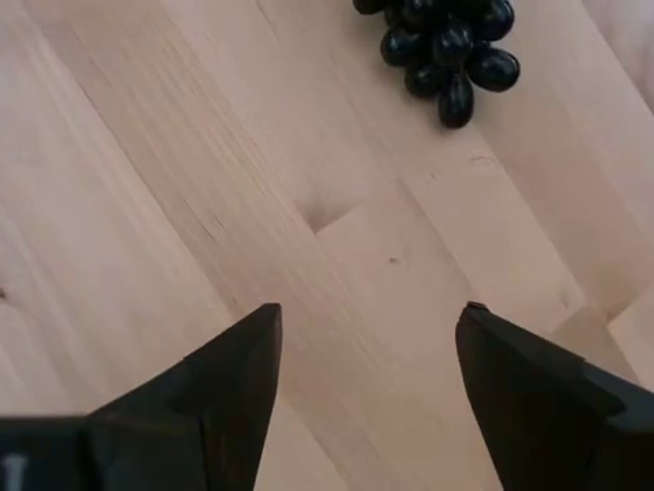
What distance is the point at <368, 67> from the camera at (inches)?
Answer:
8 inches.
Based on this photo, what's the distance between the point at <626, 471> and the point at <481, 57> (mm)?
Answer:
171 millimeters.
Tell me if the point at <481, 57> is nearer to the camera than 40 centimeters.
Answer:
Yes.
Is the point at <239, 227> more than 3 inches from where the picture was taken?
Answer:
Yes.
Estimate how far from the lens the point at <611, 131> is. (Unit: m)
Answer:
0.22 meters.
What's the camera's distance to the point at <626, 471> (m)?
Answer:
0.05 meters.
